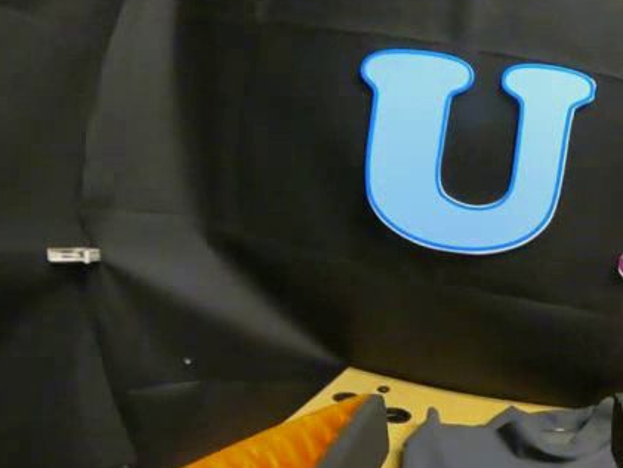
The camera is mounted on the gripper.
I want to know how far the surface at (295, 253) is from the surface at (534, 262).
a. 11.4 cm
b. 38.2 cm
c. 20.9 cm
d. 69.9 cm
b
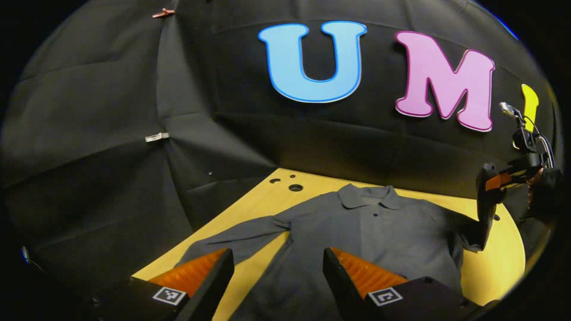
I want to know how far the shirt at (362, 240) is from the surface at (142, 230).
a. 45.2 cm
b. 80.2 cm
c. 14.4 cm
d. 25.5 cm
b
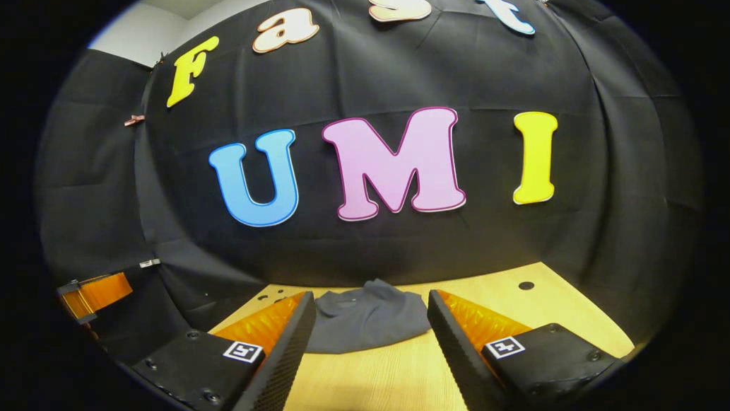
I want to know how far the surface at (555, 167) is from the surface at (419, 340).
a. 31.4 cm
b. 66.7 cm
b
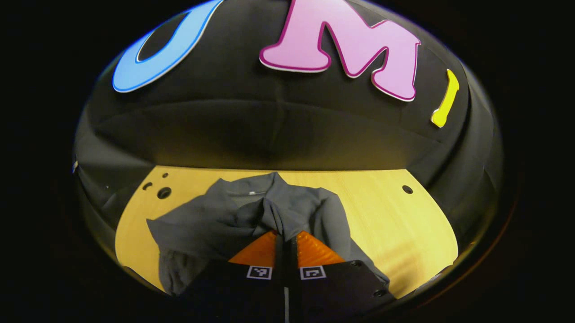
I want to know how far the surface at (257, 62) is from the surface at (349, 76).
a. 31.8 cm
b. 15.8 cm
b
